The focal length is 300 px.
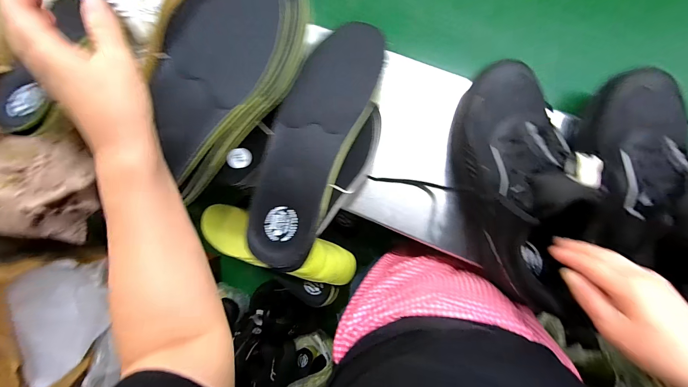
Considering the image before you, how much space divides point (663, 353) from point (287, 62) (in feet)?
1.366

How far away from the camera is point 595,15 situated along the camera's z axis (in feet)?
1.451

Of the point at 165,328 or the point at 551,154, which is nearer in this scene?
the point at 165,328

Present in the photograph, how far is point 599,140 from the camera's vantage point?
0.360 meters

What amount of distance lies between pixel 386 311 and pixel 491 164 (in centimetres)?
21.1

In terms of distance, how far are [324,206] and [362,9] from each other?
32.9 centimetres

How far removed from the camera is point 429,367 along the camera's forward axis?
0.706 ft

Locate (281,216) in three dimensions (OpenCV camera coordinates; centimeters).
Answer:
(-7.5, 2.7, 36.7)

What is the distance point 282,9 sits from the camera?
13.67 inches

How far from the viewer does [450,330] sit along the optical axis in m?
0.295

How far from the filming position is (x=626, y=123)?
33.7 centimetres

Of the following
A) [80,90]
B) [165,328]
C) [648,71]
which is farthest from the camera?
[648,71]

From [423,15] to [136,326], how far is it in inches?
21.23

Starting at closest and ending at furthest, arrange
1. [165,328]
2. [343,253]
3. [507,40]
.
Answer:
1. [165,328]
2. [507,40]
3. [343,253]

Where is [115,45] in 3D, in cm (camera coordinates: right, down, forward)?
(-15.8, -10.3, 21.0)

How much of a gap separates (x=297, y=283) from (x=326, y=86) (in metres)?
0.443

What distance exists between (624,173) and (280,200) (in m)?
0.377

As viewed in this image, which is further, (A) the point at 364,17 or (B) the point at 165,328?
(A) the point at 364,17

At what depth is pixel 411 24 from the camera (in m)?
0.484

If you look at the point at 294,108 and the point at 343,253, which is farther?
the point at 343,253

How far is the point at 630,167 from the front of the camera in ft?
1.046

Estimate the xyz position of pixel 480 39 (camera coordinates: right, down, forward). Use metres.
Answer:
(0.205, -0.232, 0.457)

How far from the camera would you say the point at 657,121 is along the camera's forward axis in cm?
32.1
